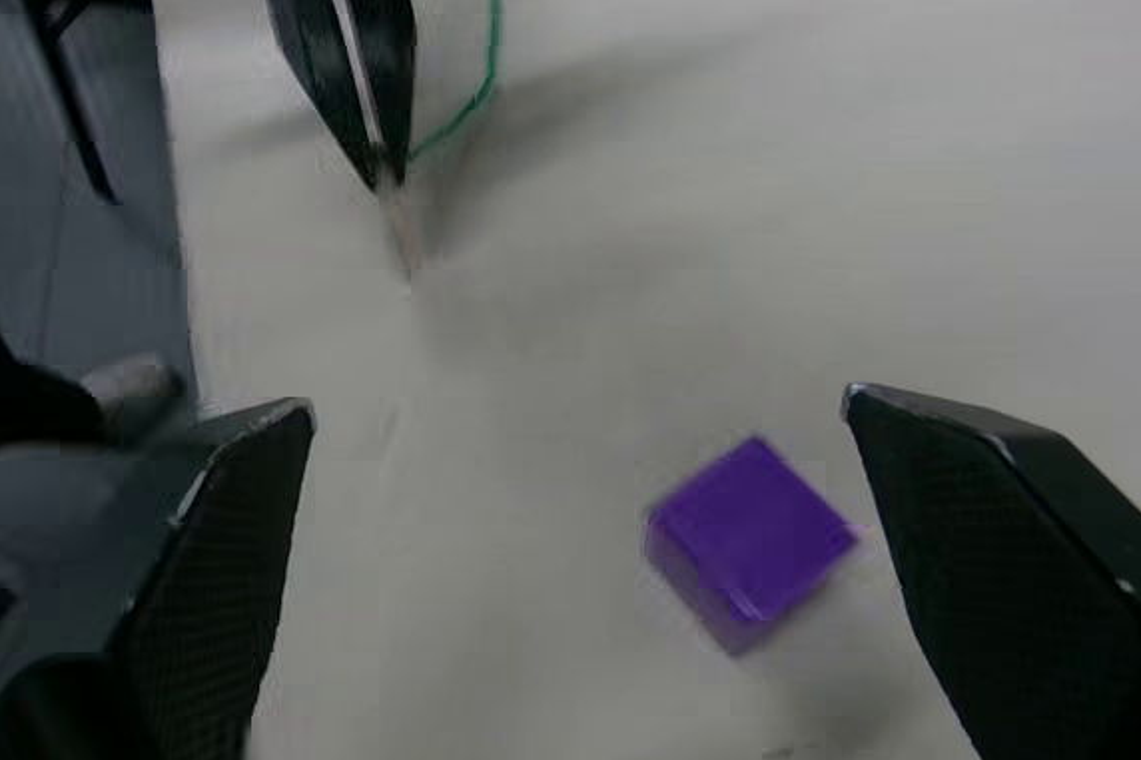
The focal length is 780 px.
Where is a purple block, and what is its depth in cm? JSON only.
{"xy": [743, 539], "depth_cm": 14.6}
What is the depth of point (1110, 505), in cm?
6.5
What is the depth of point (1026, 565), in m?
0.07
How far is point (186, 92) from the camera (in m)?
0.31
